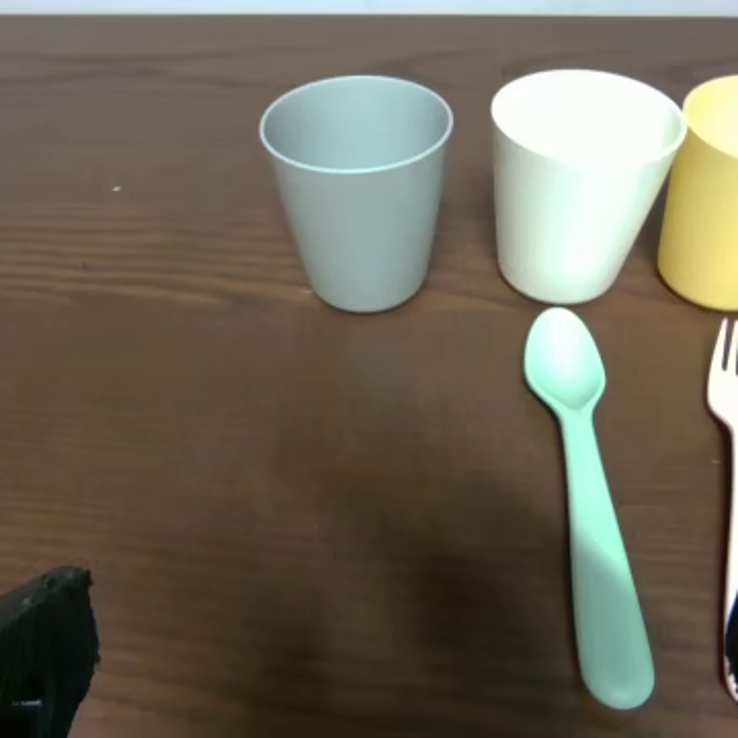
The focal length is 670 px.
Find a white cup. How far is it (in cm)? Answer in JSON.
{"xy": [587, 124], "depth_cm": 30.4}
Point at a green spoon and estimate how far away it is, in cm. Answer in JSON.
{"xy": [564, 361], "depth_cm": 28.1}
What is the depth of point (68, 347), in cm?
30.2
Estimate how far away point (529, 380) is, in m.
0.277
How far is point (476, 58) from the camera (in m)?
0.492
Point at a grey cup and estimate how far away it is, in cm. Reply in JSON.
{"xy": [353, 130], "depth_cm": 30.1}
